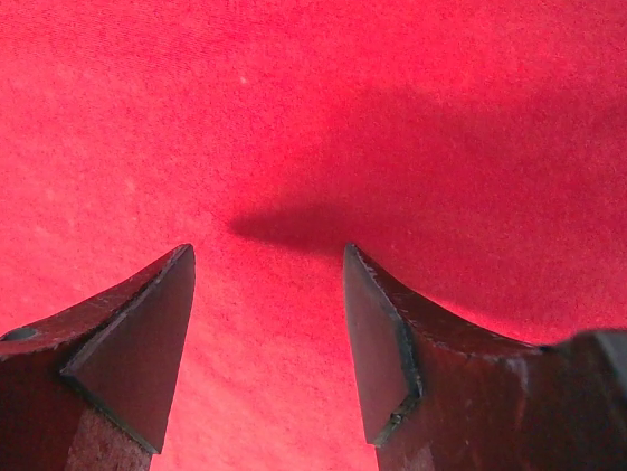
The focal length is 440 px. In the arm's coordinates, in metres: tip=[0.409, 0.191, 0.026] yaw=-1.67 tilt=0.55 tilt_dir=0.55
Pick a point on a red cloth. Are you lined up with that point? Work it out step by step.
Red cloth: pixel (275, 99)
Spot straight below the gripper: (278, 240)
Offset right in the picture ≈ 0.000 m
Offset up in the picture ≈ 0.050 m
Picture right, in the arm's axes = (cos(yaw), sin(yaw)) = (cos(-1.67), sin(-1.67)) = (-0.099, -0.995)
Picture up, in the arm's axes = (-sin(yaw), cos(yaw)) = (0.995, -0.099)
Move = offset right × picture right + offset up × picture up = 0.000 × (-0.099, -0.995) + 0.050 × (0.995, -0.099) = (0.050, -0.005) m
New position = tip + move = (0.409, 0.191) + (0.050, -0.005) = (0.459, 0.186) m
Distance to move = √(0.050² + (-0.005)²) = 0.050 m
Lined up (within 0.02 m)? 0.050 ≥ 0.02, so no
